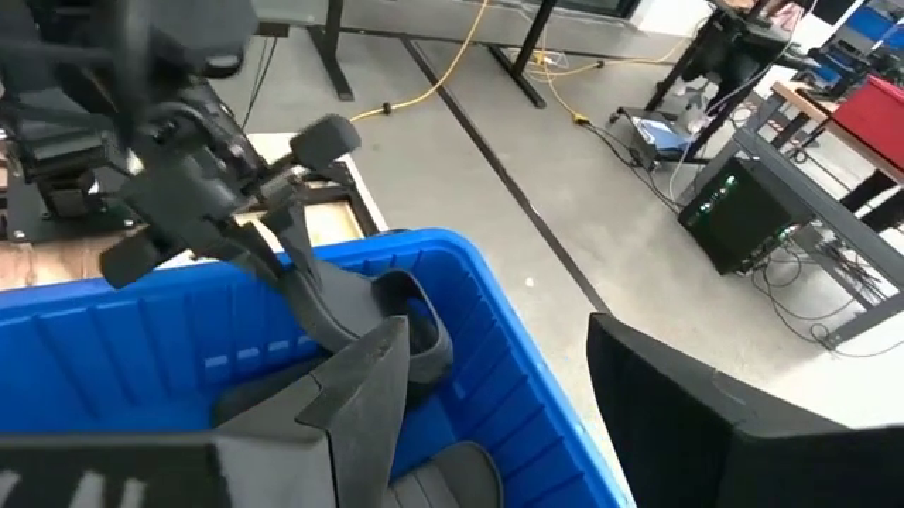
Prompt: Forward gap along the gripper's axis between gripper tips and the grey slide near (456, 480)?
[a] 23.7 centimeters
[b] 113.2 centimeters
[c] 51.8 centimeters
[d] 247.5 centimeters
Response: a

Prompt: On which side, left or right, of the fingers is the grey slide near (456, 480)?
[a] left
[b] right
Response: a

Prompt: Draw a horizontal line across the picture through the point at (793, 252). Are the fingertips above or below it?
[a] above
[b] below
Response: b

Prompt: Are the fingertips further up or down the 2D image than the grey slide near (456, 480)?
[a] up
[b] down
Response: a

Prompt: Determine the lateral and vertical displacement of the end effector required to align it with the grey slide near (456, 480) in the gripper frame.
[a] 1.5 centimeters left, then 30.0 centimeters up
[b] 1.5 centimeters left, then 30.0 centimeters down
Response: b

